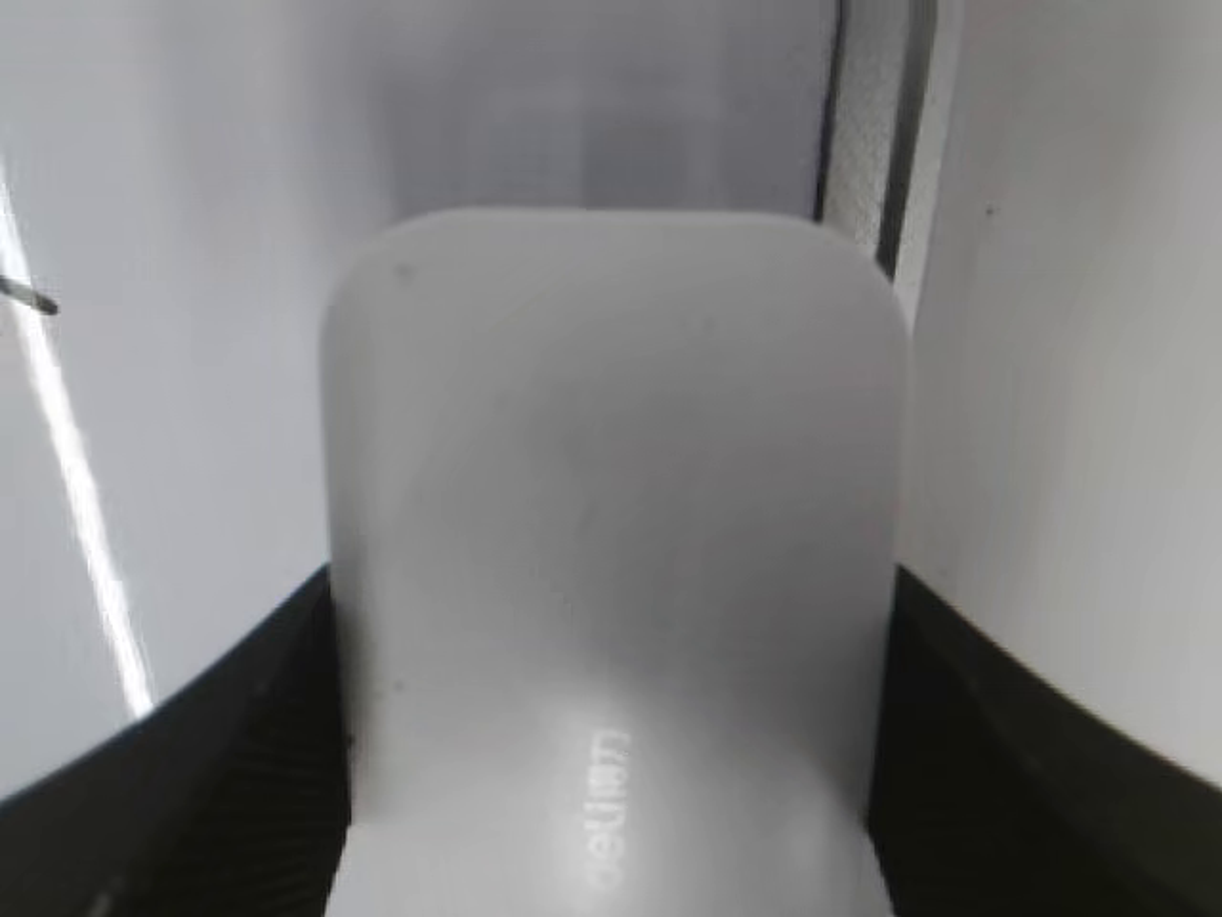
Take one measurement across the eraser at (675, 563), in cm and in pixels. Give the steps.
Physical size ≈ 6.0 cm
Endpoints: (331, 563), (892, 563)
Size in the image = 892 - 331 = 561 px
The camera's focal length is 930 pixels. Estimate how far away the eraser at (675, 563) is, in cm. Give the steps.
Depth = focal length · physical size / size in the image = 930 · 6.0 / 561 = 9.9 cm
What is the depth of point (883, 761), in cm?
10.4
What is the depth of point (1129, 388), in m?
0.173
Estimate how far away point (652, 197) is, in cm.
15.2
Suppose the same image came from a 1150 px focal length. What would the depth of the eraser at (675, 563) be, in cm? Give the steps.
Depth = focal length · physical size / size in the image = 1150 · 6.0 / 561 = 12.3 cm
